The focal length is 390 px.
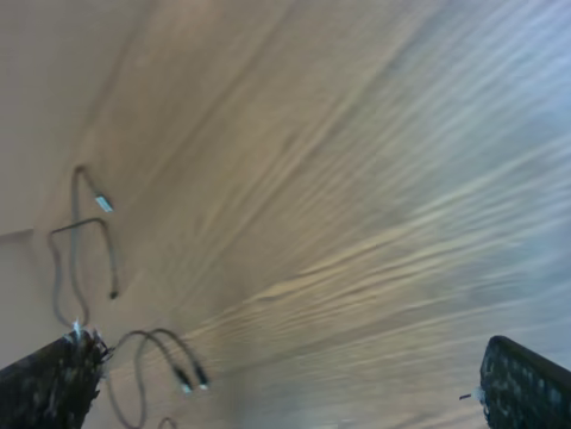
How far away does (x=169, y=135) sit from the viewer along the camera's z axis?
51.0 cm

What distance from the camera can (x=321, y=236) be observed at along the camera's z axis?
1.255ft

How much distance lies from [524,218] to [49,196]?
0.860 metres

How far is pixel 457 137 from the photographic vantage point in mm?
283

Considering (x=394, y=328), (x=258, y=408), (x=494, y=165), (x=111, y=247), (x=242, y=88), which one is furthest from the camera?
(x=111, y=247)

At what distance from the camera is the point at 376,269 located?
13.80 inches

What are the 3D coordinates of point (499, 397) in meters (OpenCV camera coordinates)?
(0.049, 0.042, 0.087)

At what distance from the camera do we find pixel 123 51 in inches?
21.10

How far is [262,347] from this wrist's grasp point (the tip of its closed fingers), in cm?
40.1

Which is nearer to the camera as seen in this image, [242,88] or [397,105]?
[397,105]

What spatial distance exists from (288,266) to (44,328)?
798mm

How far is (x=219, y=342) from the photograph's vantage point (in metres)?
0.529

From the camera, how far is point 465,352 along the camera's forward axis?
1.020 feet

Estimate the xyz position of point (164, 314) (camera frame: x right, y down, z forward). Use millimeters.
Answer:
(-188, 155, 610)

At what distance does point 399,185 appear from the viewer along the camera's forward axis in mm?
320

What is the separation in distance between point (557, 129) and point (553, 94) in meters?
0.022

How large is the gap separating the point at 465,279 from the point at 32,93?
587 mm

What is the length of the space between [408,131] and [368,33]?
0.087 metres

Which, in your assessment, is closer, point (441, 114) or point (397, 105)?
point (441, 114)

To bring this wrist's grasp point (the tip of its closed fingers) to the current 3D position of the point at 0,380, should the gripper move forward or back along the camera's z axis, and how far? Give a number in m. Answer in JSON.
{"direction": "back", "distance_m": 0.027}

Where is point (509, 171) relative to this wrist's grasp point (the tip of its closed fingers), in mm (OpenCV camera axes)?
(155, -65, 170)

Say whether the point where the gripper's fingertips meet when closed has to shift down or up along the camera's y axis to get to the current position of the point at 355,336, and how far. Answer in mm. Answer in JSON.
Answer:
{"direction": "down", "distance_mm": 86}

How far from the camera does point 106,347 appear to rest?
78.8cm

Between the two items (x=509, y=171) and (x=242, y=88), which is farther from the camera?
(x=242, y=88)

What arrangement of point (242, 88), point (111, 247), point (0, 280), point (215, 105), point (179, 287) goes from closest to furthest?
point (242, 88), point (215, 105), point (179, 287), point (111, 247), point (0, 280)

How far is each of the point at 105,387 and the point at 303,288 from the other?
65.9cm

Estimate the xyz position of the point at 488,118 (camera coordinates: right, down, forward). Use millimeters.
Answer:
(143, -68, 267)
